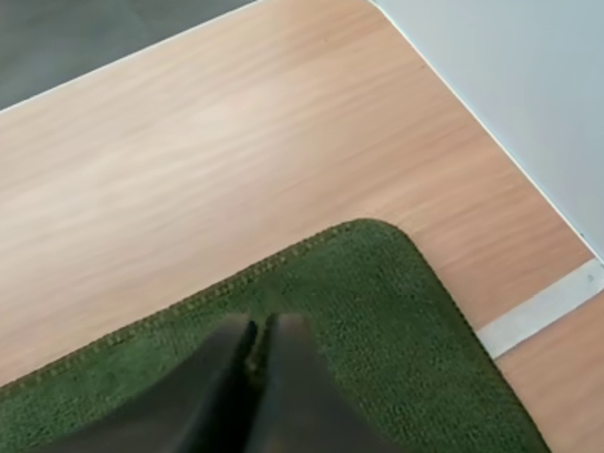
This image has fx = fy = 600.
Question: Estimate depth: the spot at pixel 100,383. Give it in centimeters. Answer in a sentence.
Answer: From the lens, the spot at pixel 100,383 is about 23.1 centimeters away.

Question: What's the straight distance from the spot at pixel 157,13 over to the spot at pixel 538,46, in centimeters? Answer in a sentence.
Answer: The straight-line distance between the spot at pixel 157,13 and the spot at pixel 538,46 is 135.8 centimeters.

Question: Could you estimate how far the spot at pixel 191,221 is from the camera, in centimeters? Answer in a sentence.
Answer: From where the picture was taken, the spot at pixel 191,221 is about 26.2 centimeters away.

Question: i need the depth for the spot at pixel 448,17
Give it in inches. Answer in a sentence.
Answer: Measured from the camera, the spot at pixel 448,17 is 9.6 inches away.

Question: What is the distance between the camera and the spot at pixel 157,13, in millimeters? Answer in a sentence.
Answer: The distance from the camera to the spot at pixel 157,13 is 1403 millimeters.

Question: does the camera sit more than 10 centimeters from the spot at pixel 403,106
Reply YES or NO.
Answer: YES

